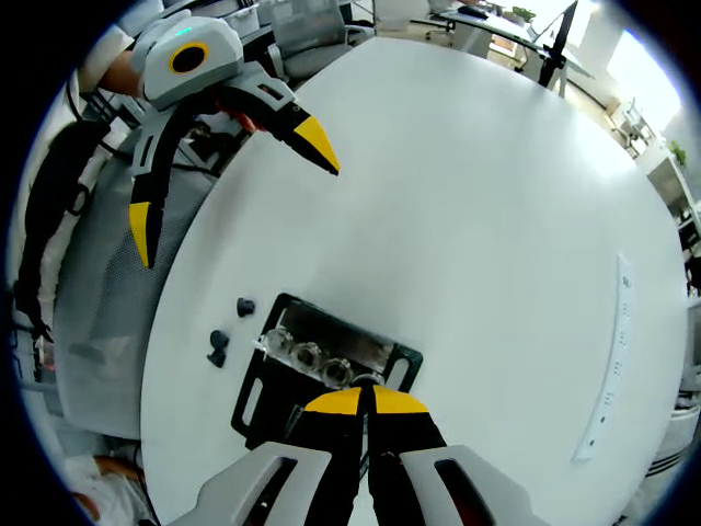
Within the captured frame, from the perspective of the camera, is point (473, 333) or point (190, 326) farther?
point (190, 326)

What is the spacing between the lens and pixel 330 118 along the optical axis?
10.52 inches

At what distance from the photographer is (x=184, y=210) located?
24.7cm

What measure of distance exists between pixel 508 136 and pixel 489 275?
9.10 inches

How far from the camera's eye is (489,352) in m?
0.183

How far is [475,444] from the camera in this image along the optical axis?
0.160 metres

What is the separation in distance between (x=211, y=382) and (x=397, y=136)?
0.360m

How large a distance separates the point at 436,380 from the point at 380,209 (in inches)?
6.68

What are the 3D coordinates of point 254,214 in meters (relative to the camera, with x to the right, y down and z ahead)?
(-0.119, -0.072, 0.237)

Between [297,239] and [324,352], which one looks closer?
[324,352]

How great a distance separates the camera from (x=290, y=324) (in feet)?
0.520

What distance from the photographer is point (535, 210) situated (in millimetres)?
212

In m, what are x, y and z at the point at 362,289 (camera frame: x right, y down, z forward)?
(0.001, 0.011, 0.206)

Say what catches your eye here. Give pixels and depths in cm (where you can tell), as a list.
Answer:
- white power strip [615, 366]
- dark vise [256, 400]: 18.4 cm

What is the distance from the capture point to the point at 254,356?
0.194m

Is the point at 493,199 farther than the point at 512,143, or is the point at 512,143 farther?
the point at 512,143

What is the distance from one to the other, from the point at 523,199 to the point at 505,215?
42mm

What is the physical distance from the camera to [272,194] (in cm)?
24.1
